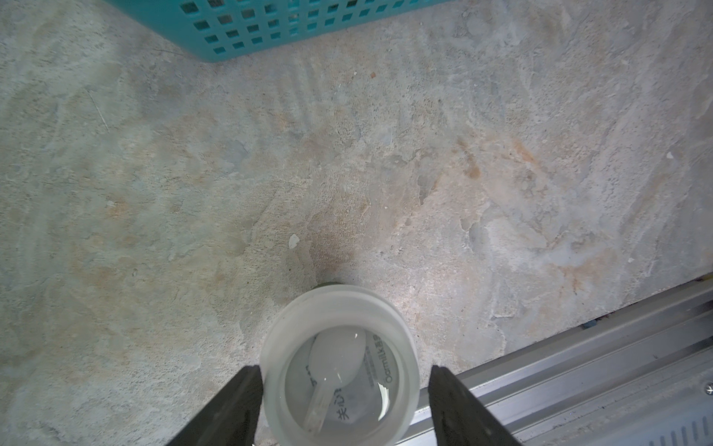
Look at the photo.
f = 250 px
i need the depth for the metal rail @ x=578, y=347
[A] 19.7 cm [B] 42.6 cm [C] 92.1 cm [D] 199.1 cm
[A] 19.7 cm
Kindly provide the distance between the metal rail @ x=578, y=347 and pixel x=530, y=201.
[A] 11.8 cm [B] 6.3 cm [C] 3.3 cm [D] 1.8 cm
[A] 11.8 cm
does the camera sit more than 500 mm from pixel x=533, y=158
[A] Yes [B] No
[B] No
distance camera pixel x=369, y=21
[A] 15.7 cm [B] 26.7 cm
[A] 15.7 cm
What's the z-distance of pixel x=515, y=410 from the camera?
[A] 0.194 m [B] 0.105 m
[A] 0.194 m
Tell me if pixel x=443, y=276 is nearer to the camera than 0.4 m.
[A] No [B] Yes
[B] Yes
